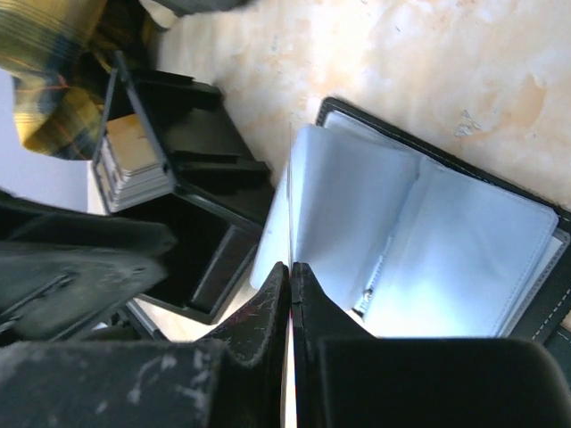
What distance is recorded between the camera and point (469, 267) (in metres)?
0.161

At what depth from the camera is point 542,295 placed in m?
0.144

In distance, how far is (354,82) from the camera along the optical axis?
0.713 ft

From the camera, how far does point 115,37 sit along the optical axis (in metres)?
0.410

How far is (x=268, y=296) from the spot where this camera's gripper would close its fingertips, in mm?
44

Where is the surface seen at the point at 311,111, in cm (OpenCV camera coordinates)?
(1.7, -6.5, 24.5)

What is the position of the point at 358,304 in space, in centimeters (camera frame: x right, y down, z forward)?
(4.0, 4.9, 20.8)

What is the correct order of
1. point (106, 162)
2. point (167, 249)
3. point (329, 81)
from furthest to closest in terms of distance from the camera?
point (106, 162), point (329, 81), point (167, 249)

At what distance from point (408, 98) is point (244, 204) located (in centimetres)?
11.6

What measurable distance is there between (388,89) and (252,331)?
0.161 m

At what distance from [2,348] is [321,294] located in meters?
0.143

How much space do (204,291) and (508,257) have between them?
0.657 feet

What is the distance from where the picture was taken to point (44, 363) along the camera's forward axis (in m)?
0.033

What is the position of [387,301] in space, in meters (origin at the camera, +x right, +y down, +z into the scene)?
(0.053, 0.045, 0.197)

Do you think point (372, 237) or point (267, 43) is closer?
point (372, 237)

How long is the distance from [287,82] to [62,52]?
19.8cm

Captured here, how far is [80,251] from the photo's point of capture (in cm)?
16.5

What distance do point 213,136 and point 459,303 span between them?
197 millimetres

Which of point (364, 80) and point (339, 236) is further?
point (364, 80)

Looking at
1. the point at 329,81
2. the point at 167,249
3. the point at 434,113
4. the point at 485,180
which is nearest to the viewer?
the point at 485,180

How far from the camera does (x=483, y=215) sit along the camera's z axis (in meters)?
0.157

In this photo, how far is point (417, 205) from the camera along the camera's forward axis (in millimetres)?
178

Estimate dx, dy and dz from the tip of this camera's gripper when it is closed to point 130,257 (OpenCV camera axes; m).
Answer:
(-0.070, -0.003, 0.021)

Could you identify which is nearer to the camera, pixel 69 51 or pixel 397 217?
pixel 397 217

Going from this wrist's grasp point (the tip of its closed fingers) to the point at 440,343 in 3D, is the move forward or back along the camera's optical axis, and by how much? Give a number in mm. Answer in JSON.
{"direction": "back", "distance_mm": 116}

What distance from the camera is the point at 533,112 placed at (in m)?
0.148

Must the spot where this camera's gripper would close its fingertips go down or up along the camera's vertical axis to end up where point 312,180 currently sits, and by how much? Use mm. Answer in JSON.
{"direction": "up", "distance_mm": 36}
